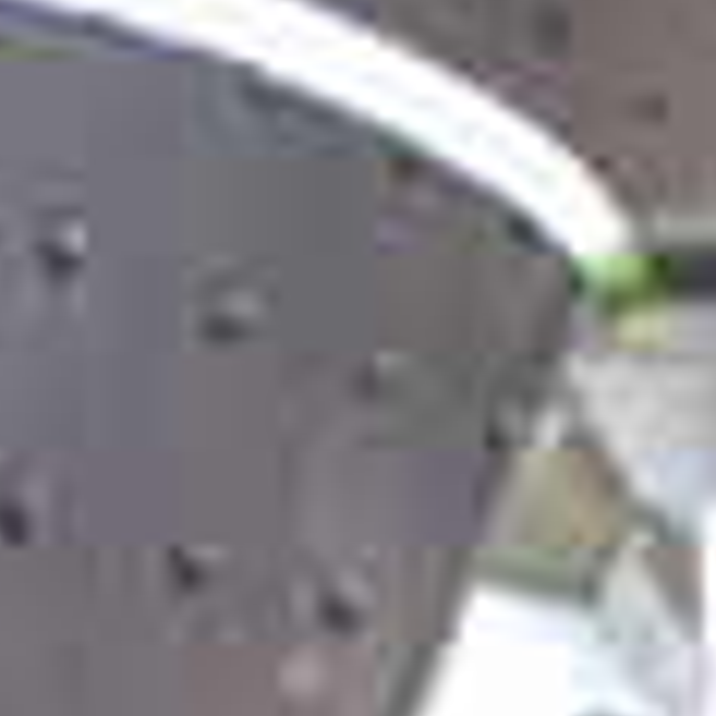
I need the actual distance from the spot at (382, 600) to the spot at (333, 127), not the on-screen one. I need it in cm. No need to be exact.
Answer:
roughly 5 cm
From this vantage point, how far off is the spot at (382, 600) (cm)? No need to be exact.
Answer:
The depth is 17 cm.
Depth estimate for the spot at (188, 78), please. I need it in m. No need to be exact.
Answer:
It's 0.16 m away.
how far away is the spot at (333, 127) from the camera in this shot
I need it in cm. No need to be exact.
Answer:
It's roughly 17 cm from the lens.
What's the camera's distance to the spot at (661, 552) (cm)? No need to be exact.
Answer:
Looks like 21 cm.
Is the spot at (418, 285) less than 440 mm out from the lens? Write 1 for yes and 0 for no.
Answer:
1
